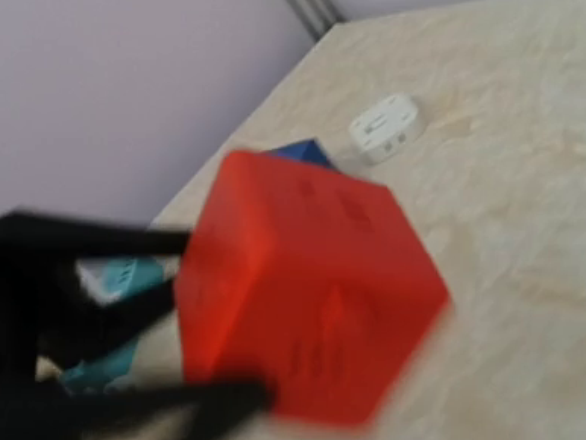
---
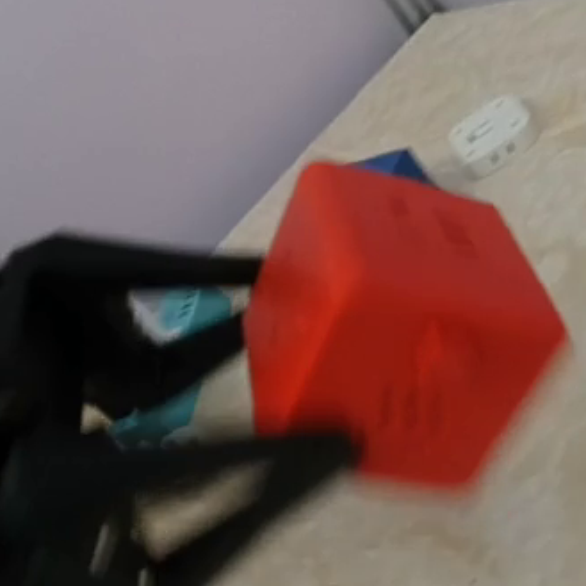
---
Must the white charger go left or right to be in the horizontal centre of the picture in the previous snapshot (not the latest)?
left
